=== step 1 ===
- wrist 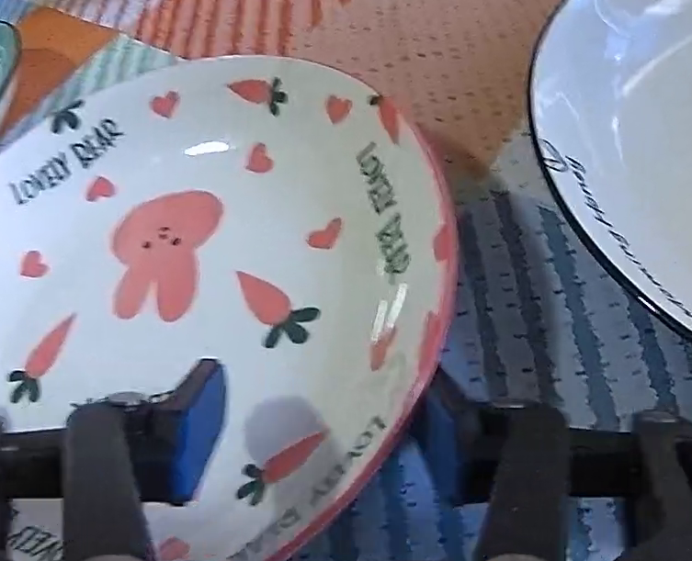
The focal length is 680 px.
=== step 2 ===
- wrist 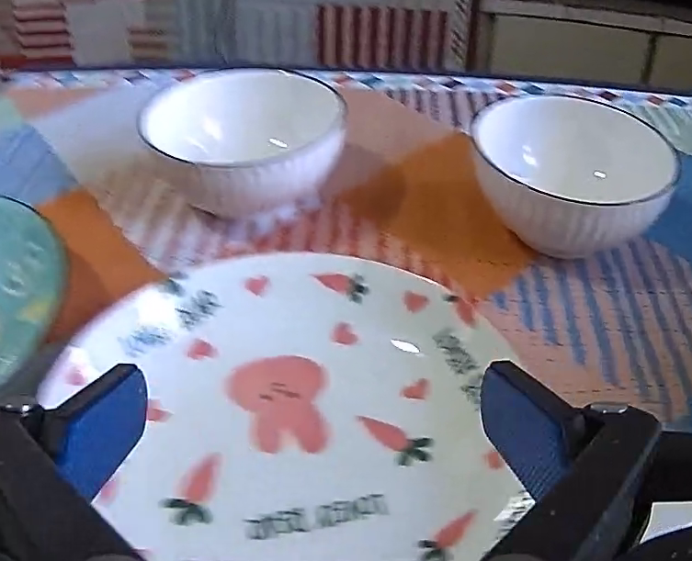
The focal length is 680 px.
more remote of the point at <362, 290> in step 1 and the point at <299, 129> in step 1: point at <299, 129> in step 1
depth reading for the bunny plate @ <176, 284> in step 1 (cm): 21
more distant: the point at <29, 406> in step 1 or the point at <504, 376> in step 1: point at <29, 406> in step 1
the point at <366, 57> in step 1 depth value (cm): 27
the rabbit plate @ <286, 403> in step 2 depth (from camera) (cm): 29
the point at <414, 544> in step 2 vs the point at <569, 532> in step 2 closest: point at <569, 532> in step 2
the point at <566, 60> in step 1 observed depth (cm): 19
